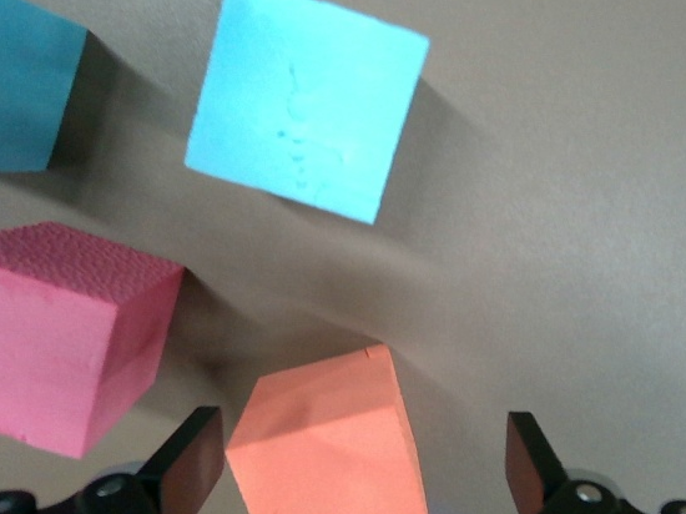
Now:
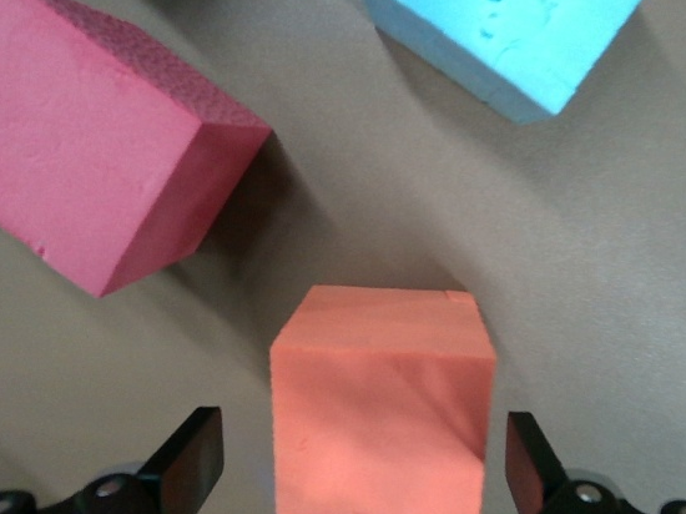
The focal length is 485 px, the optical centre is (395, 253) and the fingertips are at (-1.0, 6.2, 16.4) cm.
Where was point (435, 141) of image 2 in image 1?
[317, 236]
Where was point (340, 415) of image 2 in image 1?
[297, 485]
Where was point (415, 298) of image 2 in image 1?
[341, 365]
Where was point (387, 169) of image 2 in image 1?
[286, 269]
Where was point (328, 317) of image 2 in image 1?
[270, 407]
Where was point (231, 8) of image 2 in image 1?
[123, 179]
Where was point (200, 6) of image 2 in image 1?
[96, 186]
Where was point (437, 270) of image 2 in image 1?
[350, 334]
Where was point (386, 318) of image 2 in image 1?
[314, 393]
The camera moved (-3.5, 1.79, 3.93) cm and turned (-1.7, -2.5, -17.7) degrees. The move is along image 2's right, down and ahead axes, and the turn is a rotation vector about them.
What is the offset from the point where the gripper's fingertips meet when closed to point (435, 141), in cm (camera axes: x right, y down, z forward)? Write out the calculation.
In image 1: (317, 236)
Lens distortion: small
With the camera's turn undone = (317, 236) rotated by (1.7, 2.5, 17.7) degrees = (349, 202)
Shift in x = 349 - 435 = -86 px
Pixels from centre = 349 - 395 = -46 px
Depth = (focal length * move right - pixels from centre * move ahead) / shift = (485 * (-3.5) - (-46) * 3.93) / (-86) = (-1697.5 - (-180.78)) / (-86) = -1516.72 / (-86) = 17.6 cm
Right of the camera = (x - centre x) * depth / focal length = (435 - 395) * 17.6 / 485 = 1.5 cm
Down from the camera = (y - centre y) * depth / focal length = (141 - 253) * 17.6 / 485 = -4.1 cm
Offset = (right, down, depth) - fingertips = (1.5, -4.1, 17.6) - (-1.0, 6.2, 16.4) = (2.5, -10.3, 1.2) cm
Would closing now pinch that exact spot? no
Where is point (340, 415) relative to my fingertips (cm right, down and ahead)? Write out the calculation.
In image 1: (297, 485)
Lens distortion: small
With the camera's turn undone = (297, 485) rotated by (1.7, 2.5, 17.7) degrees = (258, 429)
Shift in x = 258 - 340 = -82 px
Pixels from centre = 258 - 395 = -137 px
Depth = (focal length * move right - pixels from centre * move ahead) / shift = (485 * (-3.5) - (-137) * 3.93) / (-82) = (-1697.5 - (-538.41)) / (-82) = -1159.09 / (-82) = 14.1 cm
Right of the camera = (x - centre x) * depth / focal length = (340 - 395) * 14.1 / 485 = -1.6 cm
Down from the camera = (y - centre y) * depth / focal length = (415 - 253) * 14.1 / 485 = 4.7 cm
Offset = (right, down, depth) - fingertips = (-1.6, 4.7, 14.1) - (-1.0, 6.2, 16.4) = (-0.6, -1.5, -2.3) cm
Would closing now pinch that exact spot? maybe
